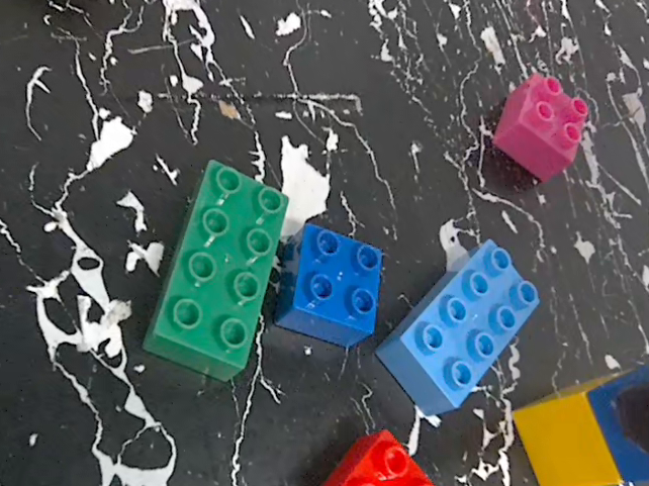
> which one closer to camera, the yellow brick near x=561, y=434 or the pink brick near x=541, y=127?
The yellow brick
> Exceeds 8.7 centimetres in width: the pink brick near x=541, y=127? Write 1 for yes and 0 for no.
0
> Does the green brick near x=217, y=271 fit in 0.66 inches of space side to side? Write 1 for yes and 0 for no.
0
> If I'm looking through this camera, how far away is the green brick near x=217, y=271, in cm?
22.2 centimetres
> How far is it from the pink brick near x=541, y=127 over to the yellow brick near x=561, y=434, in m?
0.127 metres
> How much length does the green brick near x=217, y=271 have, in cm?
6.5 centimetres
